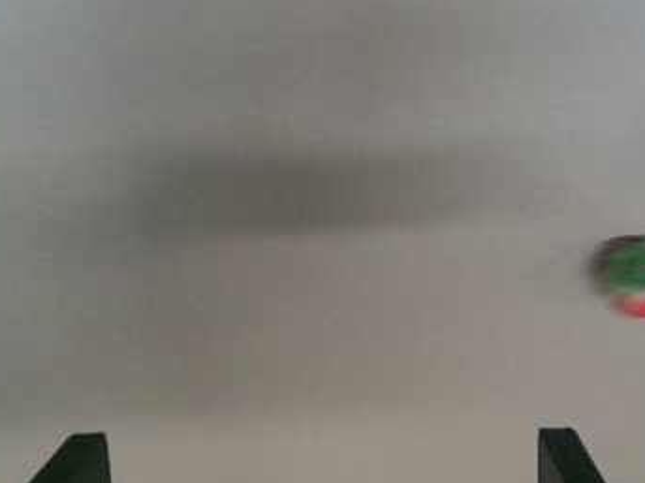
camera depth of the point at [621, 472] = 37.6 cm
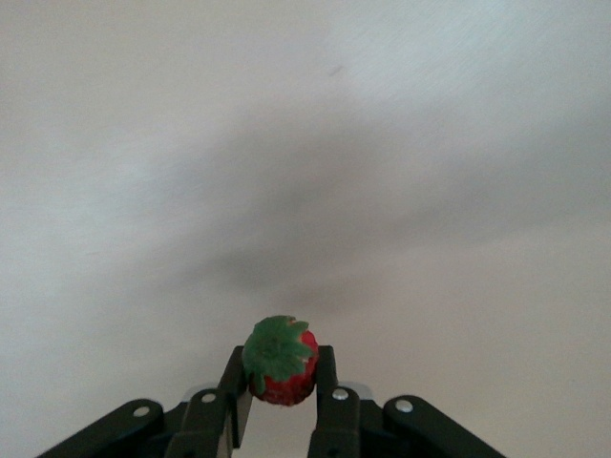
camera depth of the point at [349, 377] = 29.2 cm
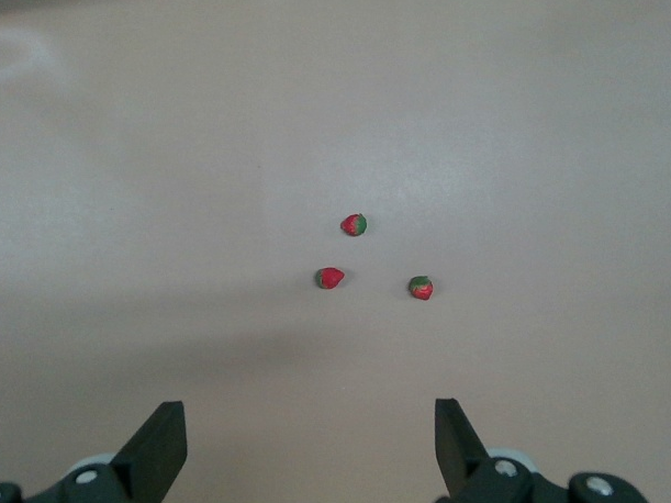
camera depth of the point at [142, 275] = 63.4 cm
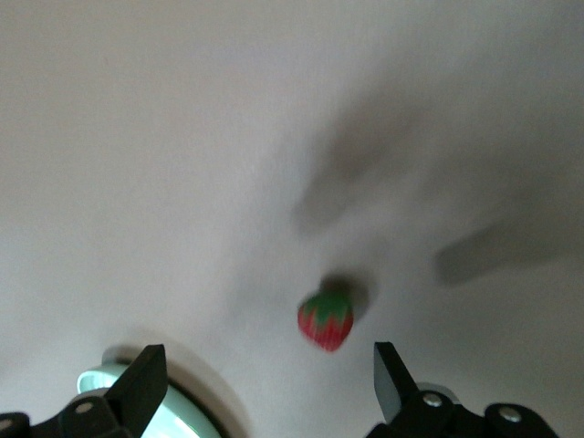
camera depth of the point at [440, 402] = 10.1 cm
